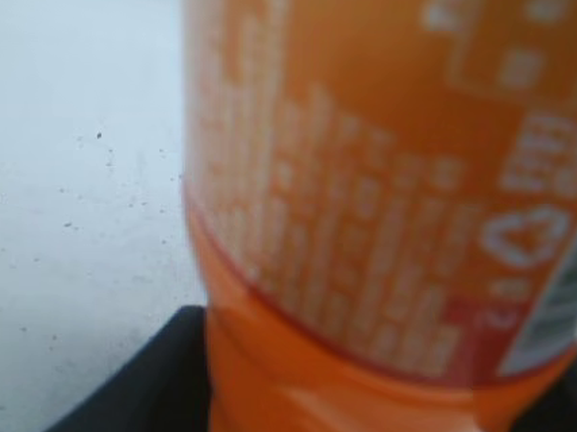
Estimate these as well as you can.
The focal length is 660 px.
**Question:** In this picture, how far from the camera is point 35,411 in millimetres?
**Answer:** approx. 153 mm

**Question:** Point 172,386 is it farther from camera than point 84,105? (Y/N)
**Answer:** N

**Question:** which one closer to camera, point 118,231 or point 38,105?
**Answer:** point 118,231

**Question:** distance from camera to point 11,135 in millimetres?
**Answer:** approx. 206 mm

**Question:** Please report the distance between the lens and point 64,99. In millimetres, please.
**Answer:** approx. 218 mm

